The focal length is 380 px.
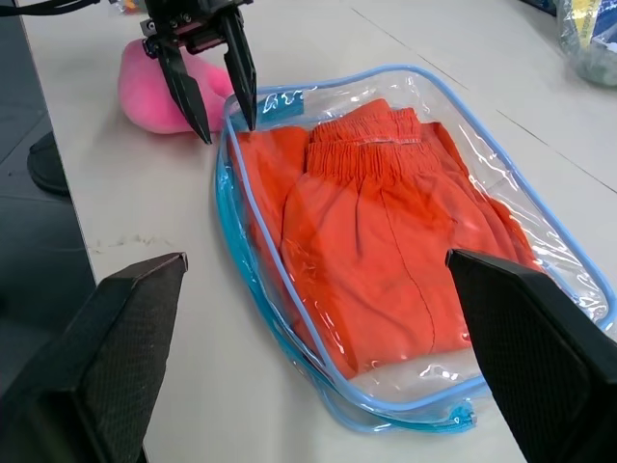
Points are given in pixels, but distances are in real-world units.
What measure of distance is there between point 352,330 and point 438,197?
12.3 centimetres

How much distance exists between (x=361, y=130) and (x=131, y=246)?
0.614 ft

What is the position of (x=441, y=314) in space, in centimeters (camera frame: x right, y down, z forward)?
(7.9, 4.8, 21.8)

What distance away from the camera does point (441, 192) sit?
0.893 feet

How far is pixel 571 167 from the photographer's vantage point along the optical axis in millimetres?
342

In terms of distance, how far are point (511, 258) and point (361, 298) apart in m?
0.11

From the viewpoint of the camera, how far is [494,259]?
3.45 inches

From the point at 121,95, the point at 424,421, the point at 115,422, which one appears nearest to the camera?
the point at 115,422

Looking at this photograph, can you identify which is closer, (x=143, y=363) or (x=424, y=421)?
(x=143, y=363)

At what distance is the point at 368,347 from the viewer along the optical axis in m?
0.20

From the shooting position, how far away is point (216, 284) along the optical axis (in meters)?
0.24

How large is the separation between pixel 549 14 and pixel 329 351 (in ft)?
2.14

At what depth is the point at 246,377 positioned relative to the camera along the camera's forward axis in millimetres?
210

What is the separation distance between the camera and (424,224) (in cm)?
25.6

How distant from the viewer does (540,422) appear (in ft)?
0.21

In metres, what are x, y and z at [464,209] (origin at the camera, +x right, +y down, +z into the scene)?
(0.113, -0.016, 0.267)

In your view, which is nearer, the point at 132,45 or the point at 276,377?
the point at 276,377

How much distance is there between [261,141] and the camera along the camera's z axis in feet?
0.92

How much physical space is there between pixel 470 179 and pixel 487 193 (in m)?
0.02

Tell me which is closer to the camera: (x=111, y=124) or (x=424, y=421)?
(x=424, y=421)

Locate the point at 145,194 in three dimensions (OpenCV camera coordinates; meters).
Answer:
(-0.116, -0.028, 0.278)

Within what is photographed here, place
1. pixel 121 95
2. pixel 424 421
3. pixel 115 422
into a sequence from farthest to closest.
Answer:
pixel 121 95 → pixel 424 421 → pixel 115 422

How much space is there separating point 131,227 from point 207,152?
85 millimetres
